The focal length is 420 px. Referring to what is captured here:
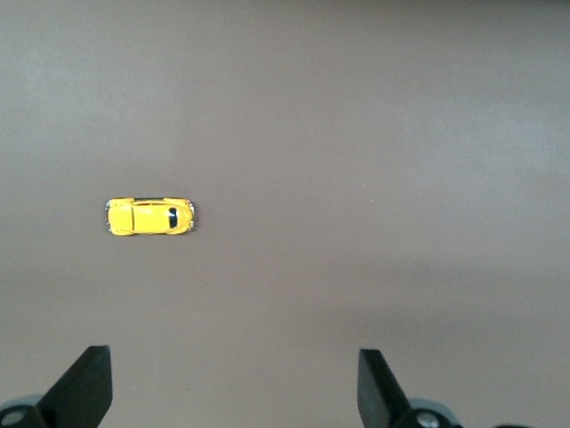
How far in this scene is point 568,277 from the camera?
1.947 feet

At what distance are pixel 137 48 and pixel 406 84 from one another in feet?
1.144

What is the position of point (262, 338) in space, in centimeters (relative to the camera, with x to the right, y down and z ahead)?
(-3.2, 16.8, 57.4)

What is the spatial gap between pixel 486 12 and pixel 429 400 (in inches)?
20.62

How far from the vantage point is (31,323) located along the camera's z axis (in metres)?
0.550

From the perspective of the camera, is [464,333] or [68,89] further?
[464,333]

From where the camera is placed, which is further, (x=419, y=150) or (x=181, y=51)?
(x=419, y=150)

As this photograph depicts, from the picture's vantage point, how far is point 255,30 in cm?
53.1

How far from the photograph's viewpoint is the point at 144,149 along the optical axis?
0.538 metres

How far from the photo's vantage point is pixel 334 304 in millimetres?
576

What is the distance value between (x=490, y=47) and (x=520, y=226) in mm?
240

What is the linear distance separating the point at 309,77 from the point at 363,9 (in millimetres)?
111

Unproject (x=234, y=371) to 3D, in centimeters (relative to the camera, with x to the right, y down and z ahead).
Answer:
(-6.9, 21.4, 57.6)

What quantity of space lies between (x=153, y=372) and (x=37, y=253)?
221mm

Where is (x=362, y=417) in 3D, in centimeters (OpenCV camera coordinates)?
(2.6, 6.7, 14.2)

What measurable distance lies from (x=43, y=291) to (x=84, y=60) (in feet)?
1.006

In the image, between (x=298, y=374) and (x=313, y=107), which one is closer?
(x=313, y=107)

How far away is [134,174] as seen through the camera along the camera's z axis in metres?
0.540

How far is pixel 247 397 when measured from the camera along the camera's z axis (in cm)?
58.1

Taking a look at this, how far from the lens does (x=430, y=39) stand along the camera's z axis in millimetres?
548

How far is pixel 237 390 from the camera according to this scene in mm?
579
